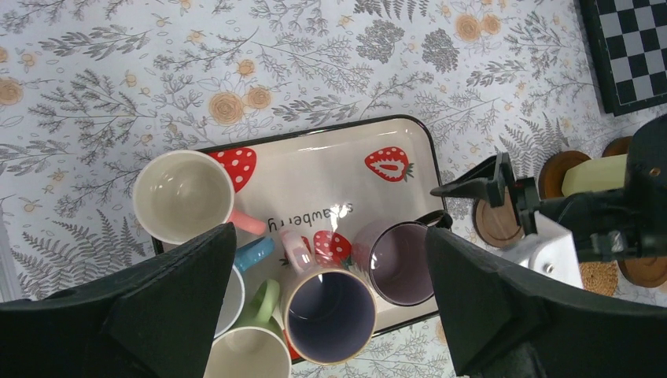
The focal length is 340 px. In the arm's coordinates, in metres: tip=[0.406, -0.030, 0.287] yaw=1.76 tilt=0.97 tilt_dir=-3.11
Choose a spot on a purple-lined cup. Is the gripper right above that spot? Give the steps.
Purple-lined cup: at (327, 302)
Going straight down, the gripper lands at: (281, 225)
Offset right in the picture ≈ 0.056 m
Offset up in the picture ≈ -0.092 m
Picture right, in the arm's axes = (cos(yaw), sin(yaw)) = (cos(1.76), sin(1.76)) = (-0.188, 0.982)
Picture up, in the arm's axes = (-sin(yaw), cos(yaw)) = (-0.982, -0.188)
Move = offset right · picture right + offset up · picture up = 0.056 · (-0.188, 0.982) + (-0.092) · (-0.982, -0.188) = (0.080, 0.072) m
Goal = tip + move = (0.406, -0.030) + (0.080, 0.072) = (0.486, 0.042) m
Length of the move = √(0.080² + 0.072²) = 0.108 m
Lined up (within 0.02 m)? 0.108 ≥ 0.02, so no
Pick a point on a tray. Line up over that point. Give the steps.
Tray: at (311, 185)
Going straight down, the gripper lands at: (281, 225)
Offset right in the picture ≈ 0.037 m
Offset up in the picture ≈ 0.049 m
Picture right, in the arm's axes = (cos(yaw), sin(yaw)) = (cos(1.76), sin(1.76)) = (-0.188, 0.982)
Picture up, in the arm's axes = (-sin(yaw), cos(yaw)) = (-0.982, -0.188)
Move = offset right · picture right + offset up · picture up = 0.037 · (-0.188, 0.982) + 0.049 · (-0.982, -0.188) = (-0.055, 0.027) m
Goal = tip + move = (0.406, -0.030) + (-0.055, 0.027) = (0.351, -0.003) m
Length of the move = √((-0.055)² + 0.027²) = 0.061 m
Lined up already (within 0.02 m)? 0.061 ≥ 0.02, so no
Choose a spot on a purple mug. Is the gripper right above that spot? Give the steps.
Purple mug: at (388, 246)
Going straight down, the gripper lands at: (281, 225)
Offset right in the picture ≈ 0.128 m
Offset up in the picture ≈ -0.024 m
Picture right, in the arm's axes = (cos(yaw), sin(yaw)) = (cos(1.76), sin(1.76)) = (-0.188, 0.982)
Picture up, in the arm's axes = (-sin(yaw), cos(yaw)) = (-0.982, -0.188)
Move = offset right · picture right + offset up · picture up = 0.128 · (-0.188, 0.982) + (-0.024) · (-0.982, -0.188) = (0.000, 0.130) m
Goal = tip + move = (0.406, -0.030) + (0.000, 0.130) = (0.406, 0.100) m
Length of the move = √(0.000² + 0.130²) = 0.130 m
Lined up (within 0.02 m)? 0.130 ≥ 0.02, so no
